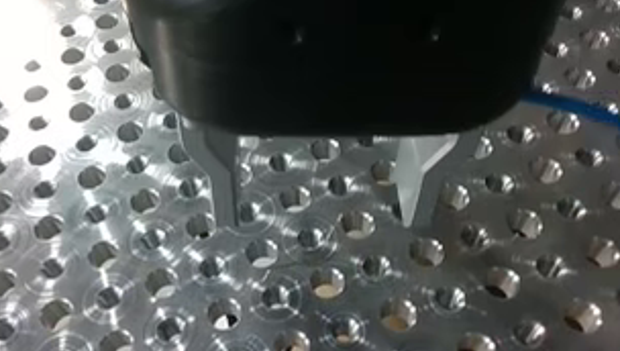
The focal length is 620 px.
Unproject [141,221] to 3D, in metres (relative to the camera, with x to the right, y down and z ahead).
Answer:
(-0.049, 0.013, 0.179)

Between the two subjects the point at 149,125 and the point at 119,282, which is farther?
the point at 149,125

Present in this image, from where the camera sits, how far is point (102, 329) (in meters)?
0.160

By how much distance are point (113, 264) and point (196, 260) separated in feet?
0.078

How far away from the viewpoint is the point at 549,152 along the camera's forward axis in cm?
18.8

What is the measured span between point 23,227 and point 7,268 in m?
0.014

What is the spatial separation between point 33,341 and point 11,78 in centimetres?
10.2

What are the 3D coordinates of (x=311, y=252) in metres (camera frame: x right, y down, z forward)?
(0.000, 0.021, 0.171)

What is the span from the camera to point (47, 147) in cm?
19.7

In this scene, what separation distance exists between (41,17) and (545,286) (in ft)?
0.653

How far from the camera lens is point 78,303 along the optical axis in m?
0.164

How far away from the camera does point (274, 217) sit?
178 mm

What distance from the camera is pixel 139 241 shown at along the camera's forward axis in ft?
0.574

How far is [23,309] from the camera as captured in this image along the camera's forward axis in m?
0.164

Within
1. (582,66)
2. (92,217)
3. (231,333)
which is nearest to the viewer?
(231,333)

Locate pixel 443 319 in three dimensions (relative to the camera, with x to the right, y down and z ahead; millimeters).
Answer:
(34, 36, 159)

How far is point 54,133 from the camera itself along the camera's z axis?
20.0cm

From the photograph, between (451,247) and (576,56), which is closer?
(451,247)

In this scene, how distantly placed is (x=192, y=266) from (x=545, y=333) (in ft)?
0.303

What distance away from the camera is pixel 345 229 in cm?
17.9

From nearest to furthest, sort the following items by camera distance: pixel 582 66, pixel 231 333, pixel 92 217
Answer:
1. pixel 231 333
2. pixel 92 217
3. pixel 582 66

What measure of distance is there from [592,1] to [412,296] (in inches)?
5.24
